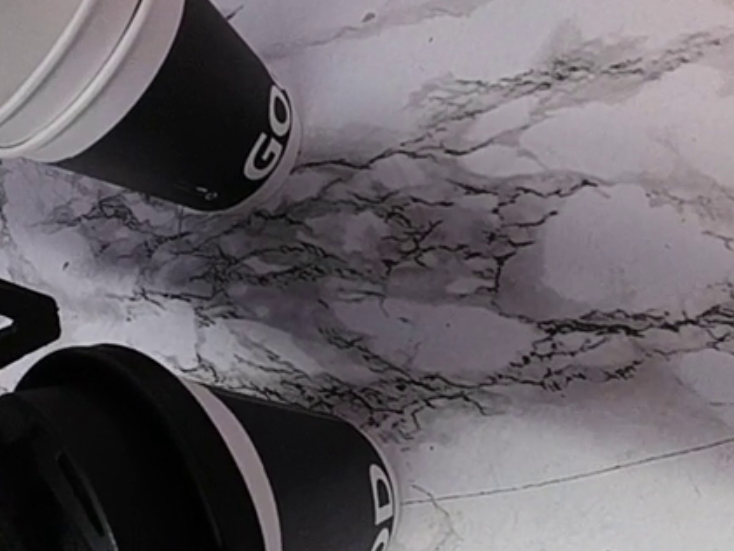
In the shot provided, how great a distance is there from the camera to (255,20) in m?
0.275

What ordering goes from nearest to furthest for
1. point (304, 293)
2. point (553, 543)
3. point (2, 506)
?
point (2, 506) < point (553, 543) < point (304, 293)

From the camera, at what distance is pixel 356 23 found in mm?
249

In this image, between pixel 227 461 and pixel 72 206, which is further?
pixel 72 206

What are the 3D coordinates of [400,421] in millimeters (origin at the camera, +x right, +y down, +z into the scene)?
(11, 51, 205)

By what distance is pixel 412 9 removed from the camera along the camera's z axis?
0.239 m

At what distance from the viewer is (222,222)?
25.5 cm

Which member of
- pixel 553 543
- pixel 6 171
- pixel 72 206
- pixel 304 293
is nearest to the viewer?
pixel 553 543

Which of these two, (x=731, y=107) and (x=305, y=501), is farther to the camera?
(x=731, y=107)

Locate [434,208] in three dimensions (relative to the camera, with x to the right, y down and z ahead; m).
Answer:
(0.025, -0.024, 0.216)

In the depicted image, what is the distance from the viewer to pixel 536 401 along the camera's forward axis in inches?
7.37

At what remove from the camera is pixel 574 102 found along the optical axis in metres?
0.202

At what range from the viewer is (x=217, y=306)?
247 millimetres

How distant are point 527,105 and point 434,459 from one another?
0.428 ft

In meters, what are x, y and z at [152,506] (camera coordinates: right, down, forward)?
(-0.037, 0.039, 0.094)

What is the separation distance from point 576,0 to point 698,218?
0.099 m

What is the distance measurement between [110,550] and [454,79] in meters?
0.198

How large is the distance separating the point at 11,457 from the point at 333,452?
0.084 m

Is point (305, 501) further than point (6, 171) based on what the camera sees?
No

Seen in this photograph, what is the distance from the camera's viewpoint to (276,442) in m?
0.130

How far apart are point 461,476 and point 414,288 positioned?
68 mm

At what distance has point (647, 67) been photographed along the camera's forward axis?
0.634 ft

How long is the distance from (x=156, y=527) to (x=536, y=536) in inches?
5.19
